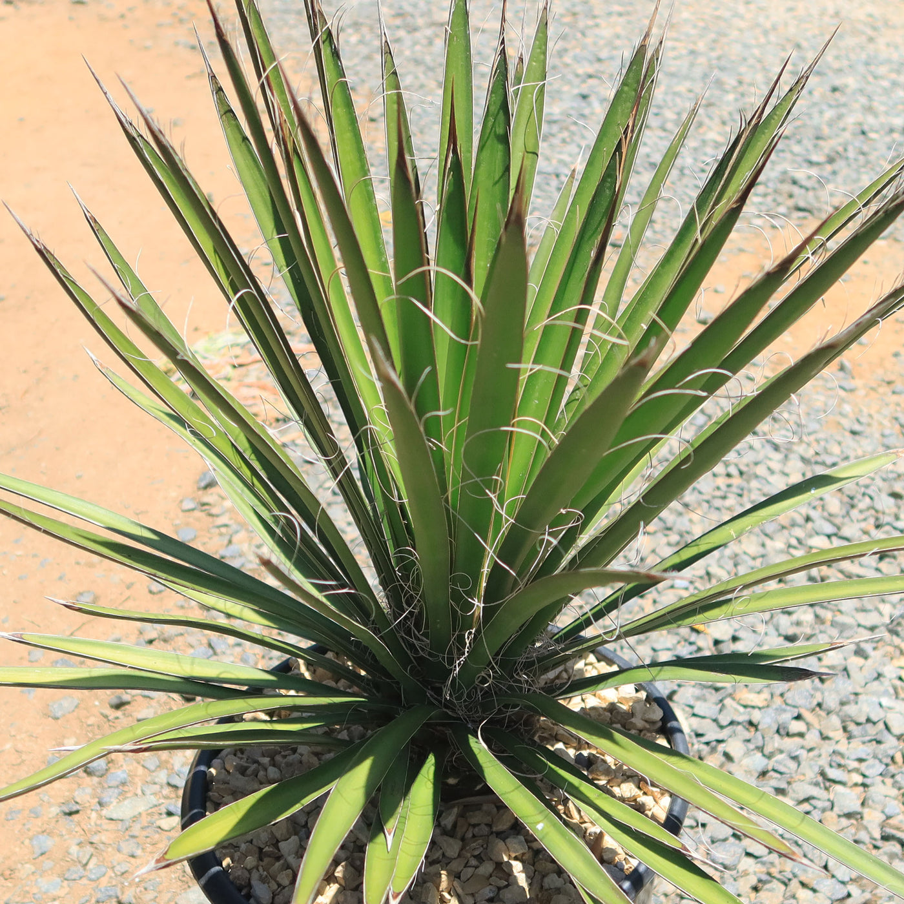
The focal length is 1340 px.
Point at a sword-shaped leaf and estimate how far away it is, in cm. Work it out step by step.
Position in the image: (490, 399)
Edges: (465, 583), (517, 192)
Span in the image = sqrt((517 - 465)**2 + (583 - 192)**2) = 394 px
Real span ~ 22.3 cm
Depth = focal length * real span / span in the image = 1340 * 22.3 / 394 = 75.8 cm
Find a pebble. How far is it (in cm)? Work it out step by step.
Position in the image: (130, 807)
Edges: (104, 815), (156, 799)
Span in the image = sqrt((156 - 104)**2 + (815 - 799)**2) = 54 px
Real span ~ 4.9 cm
Depth = focal length * real span / span in the image = 1340 * 4.9 / 54 = 121.6 cm
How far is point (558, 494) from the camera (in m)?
0.747
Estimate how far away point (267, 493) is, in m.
0.924
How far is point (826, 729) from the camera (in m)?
1.268
